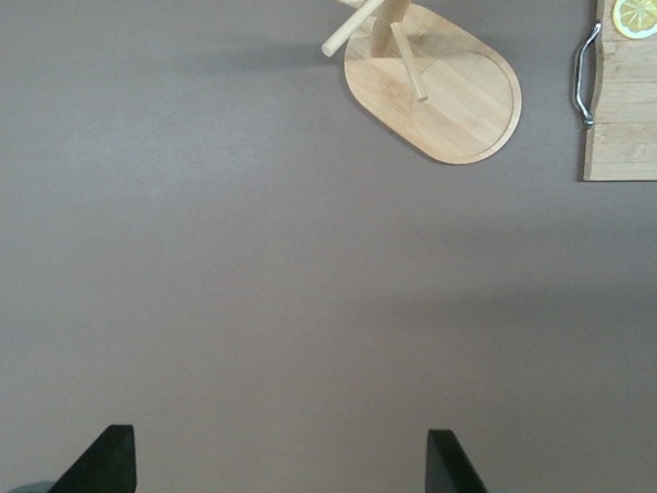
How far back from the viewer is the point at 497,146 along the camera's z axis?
597 mm

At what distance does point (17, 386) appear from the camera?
64.8cm

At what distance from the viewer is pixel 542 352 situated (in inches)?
25.14

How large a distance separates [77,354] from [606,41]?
2.455 ft

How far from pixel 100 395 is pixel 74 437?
75mm

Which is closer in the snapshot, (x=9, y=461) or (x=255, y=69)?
(x=255, y=69)

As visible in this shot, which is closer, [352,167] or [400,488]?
[352,167]

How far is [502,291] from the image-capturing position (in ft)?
2.061

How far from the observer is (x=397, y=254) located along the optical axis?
623 millimetres

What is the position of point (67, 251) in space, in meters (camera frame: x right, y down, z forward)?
(-0.335, 0.006, 0.623)

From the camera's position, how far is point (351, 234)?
620 millimetres

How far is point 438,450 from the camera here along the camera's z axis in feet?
0.448

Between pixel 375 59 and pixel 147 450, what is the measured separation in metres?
0.585

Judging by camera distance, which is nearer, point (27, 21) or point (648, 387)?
point (27, 21)

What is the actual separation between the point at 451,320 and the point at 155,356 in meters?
0.388

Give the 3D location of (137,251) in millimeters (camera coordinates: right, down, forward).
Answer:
(-243, 7, 623)

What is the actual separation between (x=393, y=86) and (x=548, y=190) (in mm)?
226

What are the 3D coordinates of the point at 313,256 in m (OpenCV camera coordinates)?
(-0.020, 0.013, 0.623)

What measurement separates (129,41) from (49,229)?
254 mm

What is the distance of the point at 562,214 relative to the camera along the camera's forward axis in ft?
2.019

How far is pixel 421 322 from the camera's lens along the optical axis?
2.080 feet
